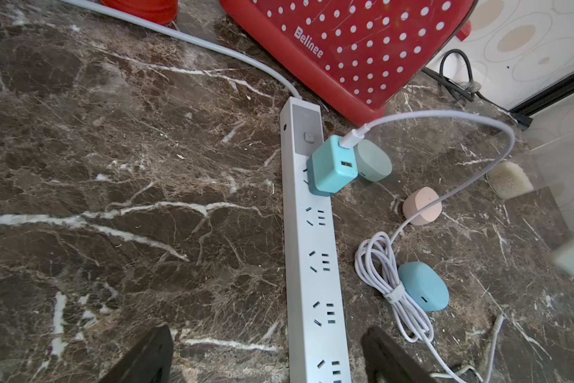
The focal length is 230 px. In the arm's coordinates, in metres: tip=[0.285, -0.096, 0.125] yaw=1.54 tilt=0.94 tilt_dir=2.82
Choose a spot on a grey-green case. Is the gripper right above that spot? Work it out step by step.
Grey-green case: pixel (373, 162)
Where the gripper would land: (214, 328)
Offset right in the image ~ 0.188 m
Offset up in the image ~ 0.180 m
Image right, in the arm's axes = (cos(yaw), sin(yaw)) = (cos(1.54), sin(1.54)) = (0.031, 1.000)
Image up, in the arm's axes = (-sin(yaw), cos(yaw)) = (-1.000, 0.031)
Move = offset right * image right + offset up * image up = 0.188 * (0.031, 1.000) + 0.180 * (-1.000, 0.031) = (-0.174, 0.194) m
Target = tip + move = (0.285, -0.096) + (-0.174, 0.194) = (0.111, 0.098) m
Distance to move = sqrt((-0.174)**2 + 0.194**2) = 0.261 m
Lined up (within 0.02 m)? 0.261 >= 0.02, so no
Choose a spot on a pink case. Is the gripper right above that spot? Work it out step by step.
Pink case: pixel (421, 205)
Where the gripper would land: (214, 328)
Offset right in the image ~ 0.261 m
Offset up in the image ~ 0.135 m
Image right, in the arm's axes = (cos(yaw), sin(yaw)) = (cos(1.54), sin(1.54)) = (0.031, 1.000)
Image up, in the arm's axes = (-sin(yaw), cos(yaw)) = (-1.000, 0.031)
Move = offset right * image right + offset up * image up = 0.261 * (0.031, 1.000) + 0.135 * (-1.000, 0.031) = (-0.127, 0.265) m
Target = tip + move = (0.285, -0.096) + (-0.127, 0.265) = (0.158, 0.169) m
Distance to move = sqrt((-0.127)**2 + 0.265**2) = 0.294 m
Lined up (within 0.02 m)? 0.294 >= 0.02, so no
